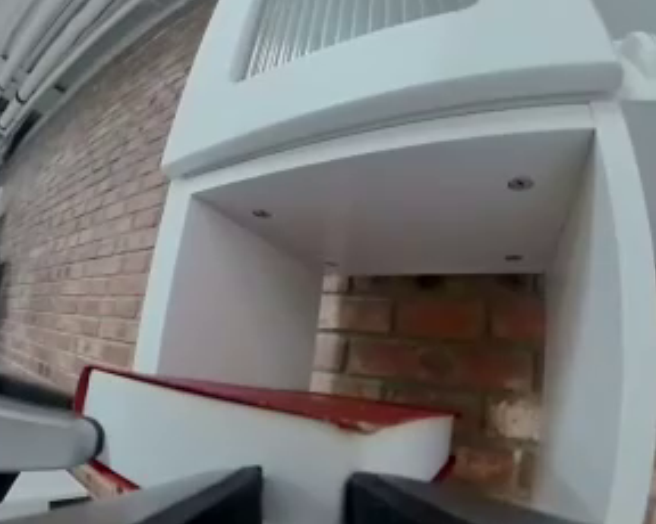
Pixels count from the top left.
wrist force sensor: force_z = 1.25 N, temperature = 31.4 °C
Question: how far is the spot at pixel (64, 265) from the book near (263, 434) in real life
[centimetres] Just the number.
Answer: 127.0

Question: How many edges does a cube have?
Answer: 12 edges

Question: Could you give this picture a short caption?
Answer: Gripper with a book by a white shelf

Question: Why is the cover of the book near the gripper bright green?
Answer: The book's cover is actually red, not green.

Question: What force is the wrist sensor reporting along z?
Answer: 1.25 N

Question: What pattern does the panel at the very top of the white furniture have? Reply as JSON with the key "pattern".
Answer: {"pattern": "vertical ridges"}

